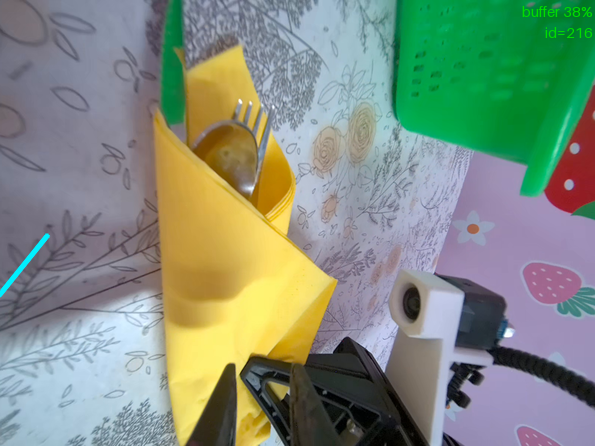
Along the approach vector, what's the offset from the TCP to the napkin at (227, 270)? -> 2.4 cm
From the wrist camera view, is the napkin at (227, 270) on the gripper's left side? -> Yes
